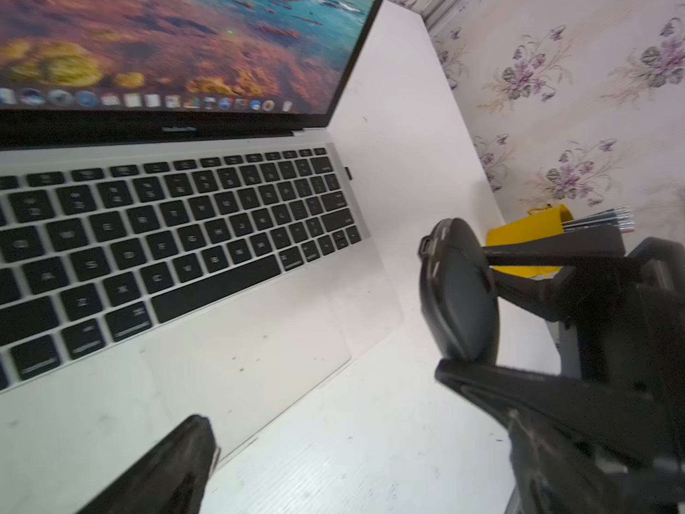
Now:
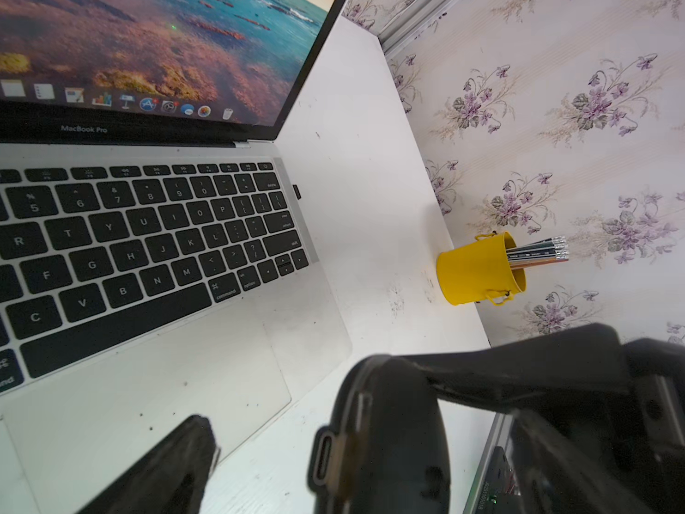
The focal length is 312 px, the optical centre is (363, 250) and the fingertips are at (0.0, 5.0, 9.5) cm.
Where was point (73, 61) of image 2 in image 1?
[172, 74]
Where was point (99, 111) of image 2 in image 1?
[189, 113]
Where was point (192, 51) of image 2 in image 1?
[259, 53]
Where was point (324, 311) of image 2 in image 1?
[377, 282]
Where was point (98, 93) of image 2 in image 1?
[189, 97]
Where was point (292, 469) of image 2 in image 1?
[353, 418]
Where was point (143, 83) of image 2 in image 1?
[222, 85]
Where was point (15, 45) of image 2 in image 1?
[135, 65]
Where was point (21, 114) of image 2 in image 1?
[137, 121]
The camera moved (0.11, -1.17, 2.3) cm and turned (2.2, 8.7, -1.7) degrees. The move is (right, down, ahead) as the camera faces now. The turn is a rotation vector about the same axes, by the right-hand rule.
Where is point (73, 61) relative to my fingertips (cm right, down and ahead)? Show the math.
Match in image 1: (172, 74)
Lens distortion: small
Without the rotation = (172, 74) rotated by (-2.2, -8.7, 1.7) degrees = (111, 64)
Parallax in x = 111 − 73 = 38 px
Pixels from centre = 111 − 363 = -252 px
Depth = (focal length × move right − pixels from centre × move ahead) / parallax = (312 × 0.11 − (-252) × 2.3) / 38 = (34.32 − (-579.6)) / 38 = 613.92 / 38 = 16.2 cm
Right of the camera ≈ -15.1 cm
Down from the camera ≈ -9.2 cm
Offset = (right, down, depth) − fingertips = (-15.1, -9.2, 16.2) − (0.0, 5.0, 9.5) = (-15.1, -14.2, 6.7) cm
Would the fingertips close on that exact spot? no
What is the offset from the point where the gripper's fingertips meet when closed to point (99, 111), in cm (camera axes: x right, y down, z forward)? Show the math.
Match in image 1: (189, 113)
Lens distortion: small
Without the rotation = (189, 113) rotated by (-2.2, -8.7, 1.7) degrees = (129, 108)
Parallax in x = 129 − 99 = 30 px
Pixels from centre = 129 − 363 = -234 px
Depth = (focal length × move right − pixels from centre × move ahead) / parallax = (312 × 0.11 − (-234) × 2.3) / 30 = (34.32 − (-538.2)) / 30 = 572.52 / 30 = 19.1 cm
Right of the camera ≈ -16.2 cm
Down from the camera ≈ -8.0 cm
Offset = (right, down, depth) − fingertips = (-16.2, -8.0, 19.1) − (0.0, 5.0, 9.5) = (-16.2, -13.0, 9.6) cm
Would the fingertips close on that exact spot? no
